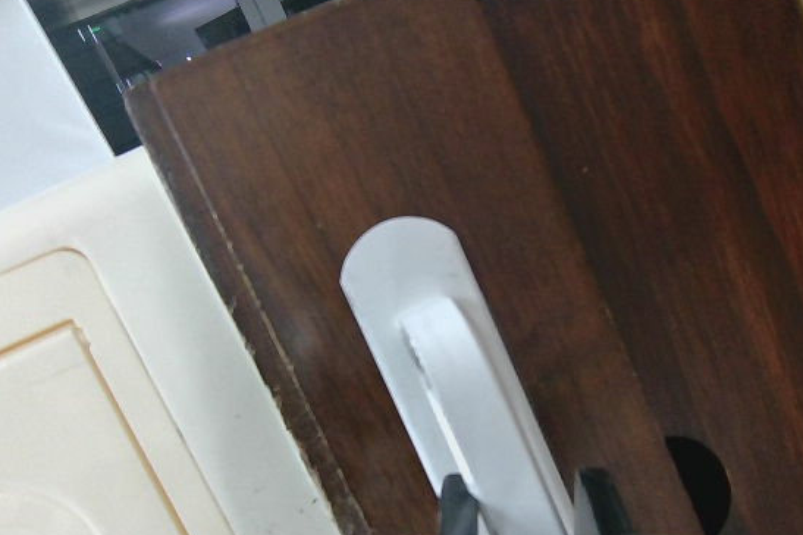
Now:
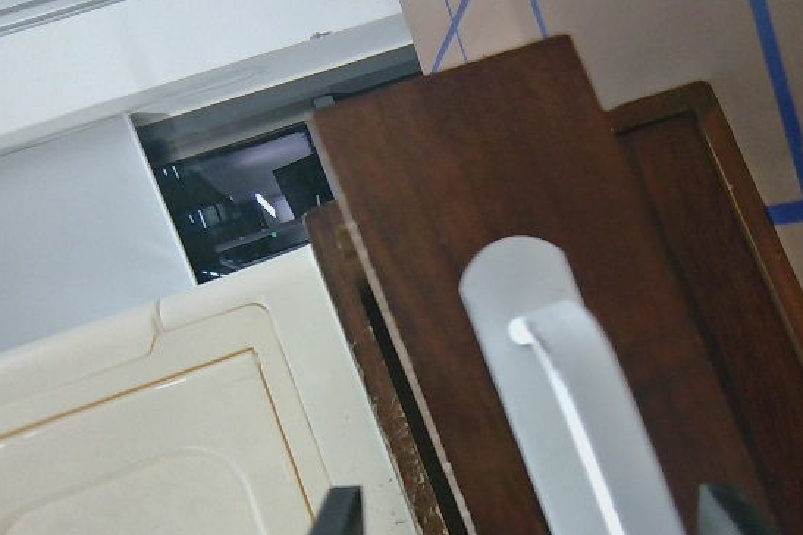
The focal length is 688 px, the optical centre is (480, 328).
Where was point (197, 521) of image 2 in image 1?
out of view
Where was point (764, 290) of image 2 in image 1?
out of view
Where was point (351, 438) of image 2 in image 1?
[248, 446]
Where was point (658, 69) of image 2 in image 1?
out of view
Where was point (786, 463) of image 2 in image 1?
out of view
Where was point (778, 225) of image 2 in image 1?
out of view
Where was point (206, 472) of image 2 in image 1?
[26, 517]
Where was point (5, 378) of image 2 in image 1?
out of view
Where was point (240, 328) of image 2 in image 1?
[44, 291]
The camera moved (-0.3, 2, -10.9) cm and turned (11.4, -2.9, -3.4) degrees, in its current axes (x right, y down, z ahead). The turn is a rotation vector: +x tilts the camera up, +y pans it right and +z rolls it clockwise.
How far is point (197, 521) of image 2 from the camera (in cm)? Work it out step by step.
In image 1: out of view, so can't triangulate
Estimated depth ≈ 28.6 cm
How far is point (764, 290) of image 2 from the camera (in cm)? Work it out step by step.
In image 1: out of view, so can't triangulate
Estimated depth ≈ 32.3 cm
